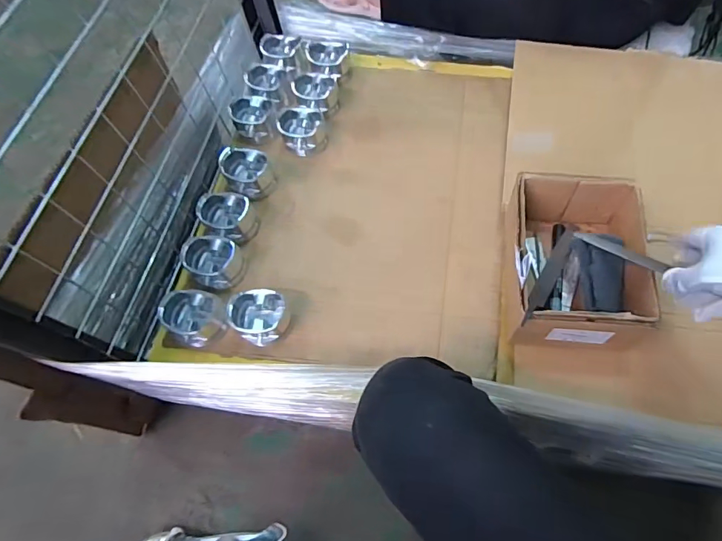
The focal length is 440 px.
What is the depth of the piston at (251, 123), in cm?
76.0
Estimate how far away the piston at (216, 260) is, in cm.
64.8
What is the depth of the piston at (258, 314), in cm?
61.6
